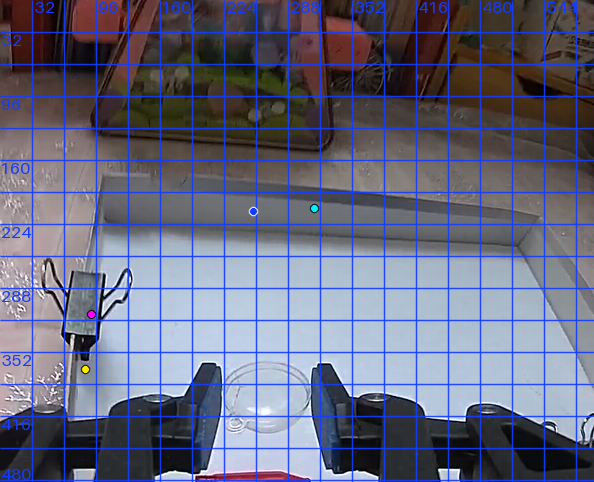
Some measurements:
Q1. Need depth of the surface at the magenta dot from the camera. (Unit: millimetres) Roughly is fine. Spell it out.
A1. One hundred ninety-one millimetres

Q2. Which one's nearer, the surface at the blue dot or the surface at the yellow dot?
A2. The surface at the yellow dot

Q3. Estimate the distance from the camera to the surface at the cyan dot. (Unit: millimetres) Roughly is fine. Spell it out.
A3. Three hundred three millimetres

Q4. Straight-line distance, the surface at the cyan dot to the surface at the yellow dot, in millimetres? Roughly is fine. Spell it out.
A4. One hundred sixty-three millimetres

